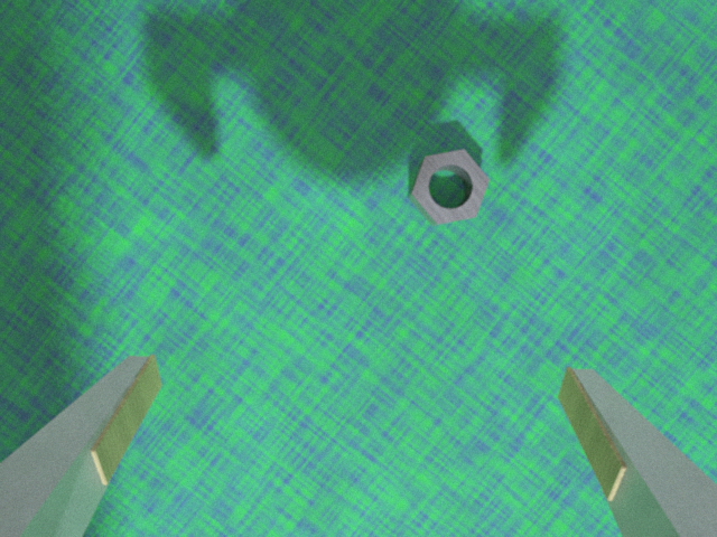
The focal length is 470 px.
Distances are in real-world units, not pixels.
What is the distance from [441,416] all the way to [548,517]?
6.1 centimetres

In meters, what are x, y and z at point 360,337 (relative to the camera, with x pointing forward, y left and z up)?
(0.193, -0.001, -0.028)

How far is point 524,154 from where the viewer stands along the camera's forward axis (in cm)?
19.0

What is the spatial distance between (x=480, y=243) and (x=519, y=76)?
68 mm

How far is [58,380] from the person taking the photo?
19.4cm

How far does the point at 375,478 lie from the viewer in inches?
7.71

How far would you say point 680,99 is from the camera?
189 millimetres

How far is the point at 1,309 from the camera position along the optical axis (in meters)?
0.19

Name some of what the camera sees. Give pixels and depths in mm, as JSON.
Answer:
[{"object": "nut", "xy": [464, 172], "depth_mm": 180}]

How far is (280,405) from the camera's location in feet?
0.64

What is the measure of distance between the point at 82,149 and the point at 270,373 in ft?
0.39

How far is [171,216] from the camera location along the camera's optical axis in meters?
0.19

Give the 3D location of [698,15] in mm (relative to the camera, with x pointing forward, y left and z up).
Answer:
(187, -135, 101)

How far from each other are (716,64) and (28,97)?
0.28 metres

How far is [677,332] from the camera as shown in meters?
0.19
